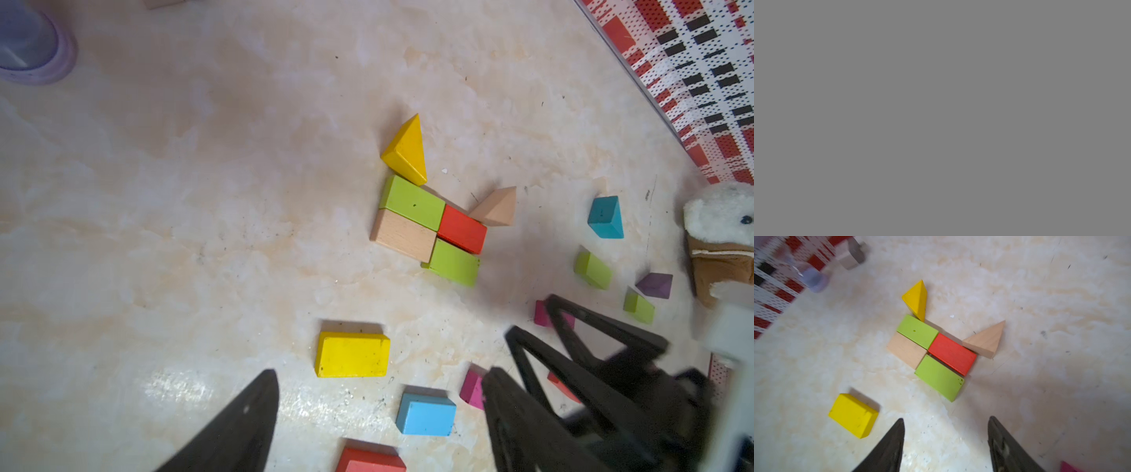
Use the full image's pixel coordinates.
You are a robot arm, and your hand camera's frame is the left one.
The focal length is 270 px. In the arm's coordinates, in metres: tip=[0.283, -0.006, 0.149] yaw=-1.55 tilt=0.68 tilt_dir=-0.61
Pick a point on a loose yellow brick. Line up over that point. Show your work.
Loose yellow brick: pixel (352, 354)
Where the gripper would land: (309, 309)
Error right in the image ≈ 0.032 m
Error up in the image ≈ -0.035 m
Image right, in the arm's axes = (cos(yaw), sin(yaw)) = (cos(-1.55), sin(-1.55)) = (0.021, -1.000)
Image up, in the arm's axes = (-sin(yaw), cos(yaw)) = (1.000, 0.021)
Move = error right * image right + error up * image up = 0.032 * (0.021, -1.000) + (-0.035) * (1.000, 0.021) = (-0.034, -0.033) m
New position = tip + move = (0.283, -0.006) + (-0.034, -0.033) = (0.249, -0.039) m
Length of the move = sqrt((-0.034)^2 + (-0.033)^2) = 0.047 m
Lined up to begin with (within 0.02 m)? 0.047 >= 0.02, so no
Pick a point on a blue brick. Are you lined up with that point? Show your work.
Blue brick: pixel (426, 414)
Where the gripper would land: (309, 309)
Error right in the image ≈ 0.107 m
Error up in the image ≈ -0.099 m
Image right, in the arm's axes = (cos(yaw), sin(yaw)) = (cos(-1.55), sin(-1.55)) = (0.021, -1.000)
Image up, in the arm's axes = (-sin(yaw), cos(yaw)) = (1.000, 0.021)
Move = error right * image right + error up * image up = 0.107 * (0.021, -1.000) + (-0.099) * (1.000, 0.021) = (-0.097, -0.109) m
New position = tip + move = (0.283, -0.006) + (-0.097, -0.109) = (0.186, -0.115) m
Length of the move = sqrt((-0.097)^2 + (-0.109)^2) = 0.146 m
Lined up (within 0.02 m)? 0.146 >= 0.02, so no
